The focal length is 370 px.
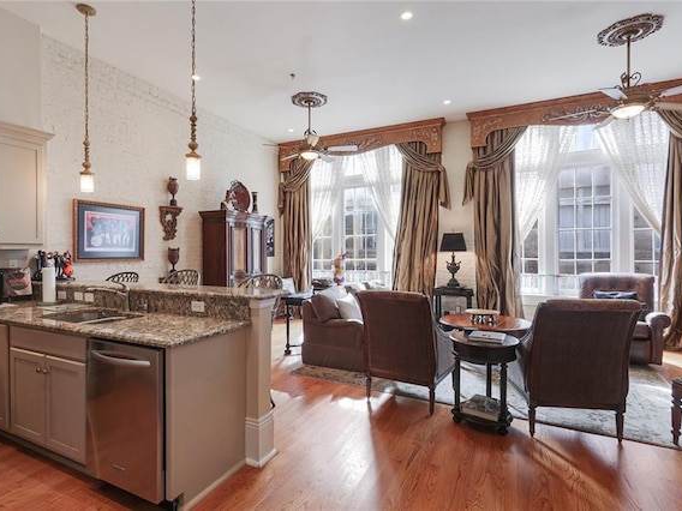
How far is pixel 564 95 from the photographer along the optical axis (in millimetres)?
5301

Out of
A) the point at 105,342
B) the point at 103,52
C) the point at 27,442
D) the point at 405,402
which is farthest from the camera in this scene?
the point at 103,52

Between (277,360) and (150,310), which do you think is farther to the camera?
(277,360)

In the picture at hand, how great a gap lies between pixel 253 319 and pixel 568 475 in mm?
2142

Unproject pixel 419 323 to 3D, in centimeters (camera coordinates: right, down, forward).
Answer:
(63, 55, 302)

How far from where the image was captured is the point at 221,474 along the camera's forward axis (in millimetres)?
2162

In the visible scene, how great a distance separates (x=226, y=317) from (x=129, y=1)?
2958mm

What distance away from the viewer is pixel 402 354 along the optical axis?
315cm

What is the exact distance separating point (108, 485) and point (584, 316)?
3142mm

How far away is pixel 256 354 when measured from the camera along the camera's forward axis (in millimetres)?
2311

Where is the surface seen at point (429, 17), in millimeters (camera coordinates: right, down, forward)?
(826, -2239, 3502)

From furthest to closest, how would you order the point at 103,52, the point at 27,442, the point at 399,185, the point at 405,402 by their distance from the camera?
the point at 399,185 > the point at 103,52 > the point at 405,402 > the point at 27,442

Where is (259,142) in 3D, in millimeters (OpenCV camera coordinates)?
(-1552, -2167, 7031)

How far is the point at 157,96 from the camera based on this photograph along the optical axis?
4.89m

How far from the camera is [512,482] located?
7.23ft

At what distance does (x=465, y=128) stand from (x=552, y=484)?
5.29 meters

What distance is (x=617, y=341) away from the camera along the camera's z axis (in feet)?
8.40

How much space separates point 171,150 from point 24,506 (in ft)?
14.1

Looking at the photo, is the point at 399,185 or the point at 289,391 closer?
the point at 289,391

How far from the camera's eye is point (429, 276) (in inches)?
244

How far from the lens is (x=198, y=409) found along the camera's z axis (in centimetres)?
199

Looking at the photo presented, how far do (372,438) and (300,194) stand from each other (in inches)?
213

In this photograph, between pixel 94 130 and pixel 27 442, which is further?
pixel 94 130
